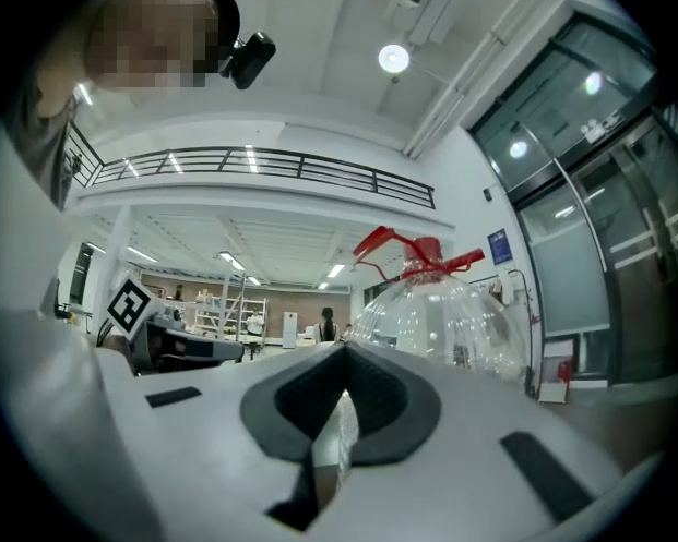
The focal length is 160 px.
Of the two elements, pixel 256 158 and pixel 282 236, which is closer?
pixel 256 158

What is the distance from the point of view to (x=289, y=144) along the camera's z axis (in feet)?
8.789

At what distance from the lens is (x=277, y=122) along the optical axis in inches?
107.43

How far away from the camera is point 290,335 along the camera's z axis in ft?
20.816

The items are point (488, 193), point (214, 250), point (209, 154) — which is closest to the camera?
point (488, 193)

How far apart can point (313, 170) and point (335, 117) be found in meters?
1.710

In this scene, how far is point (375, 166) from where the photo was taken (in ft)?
9.874

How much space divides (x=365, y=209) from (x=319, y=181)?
91.6 centimetres

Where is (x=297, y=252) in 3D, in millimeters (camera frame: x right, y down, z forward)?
(-995, -442, 3884)

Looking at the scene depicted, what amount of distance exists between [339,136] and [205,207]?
119.36 inches

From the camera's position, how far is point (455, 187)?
2470 millimetres

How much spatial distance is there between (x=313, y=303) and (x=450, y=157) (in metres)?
6.521

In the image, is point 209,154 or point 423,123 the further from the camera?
point 423,123

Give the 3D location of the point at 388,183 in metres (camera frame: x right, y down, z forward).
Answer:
(0.914, -1.635, 2.787)

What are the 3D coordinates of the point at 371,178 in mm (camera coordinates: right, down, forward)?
(576, -1653, 2661)

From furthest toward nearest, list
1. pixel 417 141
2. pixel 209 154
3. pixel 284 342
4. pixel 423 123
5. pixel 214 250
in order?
pixel 284 342 → pixel 214 250 → pixel 417 141 → pixel 423 123 → pixel 209 154

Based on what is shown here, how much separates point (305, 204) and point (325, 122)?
2.457m

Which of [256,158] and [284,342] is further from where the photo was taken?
[284,342]

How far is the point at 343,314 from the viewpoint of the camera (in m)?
6.975

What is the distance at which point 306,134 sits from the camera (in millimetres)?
2825

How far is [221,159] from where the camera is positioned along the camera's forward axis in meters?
2.138

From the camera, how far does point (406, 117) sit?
2776 mm

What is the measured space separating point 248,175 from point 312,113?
7.513 feet
